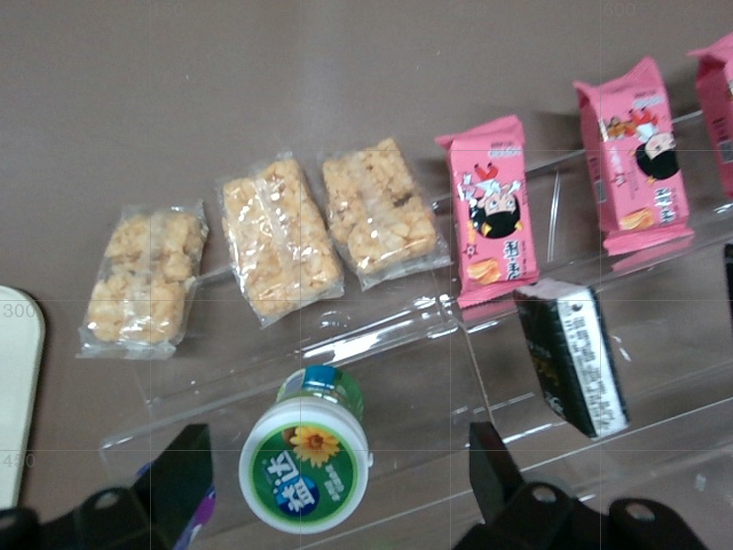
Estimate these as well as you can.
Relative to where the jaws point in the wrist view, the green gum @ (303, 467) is 3.0 centimeters down.
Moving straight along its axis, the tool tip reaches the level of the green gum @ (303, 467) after 2.6 centimeters.
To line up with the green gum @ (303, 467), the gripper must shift left.
